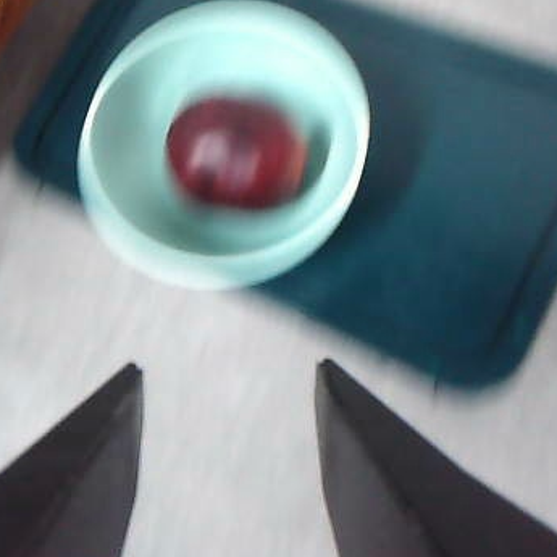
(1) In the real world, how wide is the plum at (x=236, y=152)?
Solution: 6.0 centimetres
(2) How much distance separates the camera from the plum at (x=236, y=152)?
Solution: 29.5 centimetres
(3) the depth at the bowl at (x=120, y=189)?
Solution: 32.2 centimetres
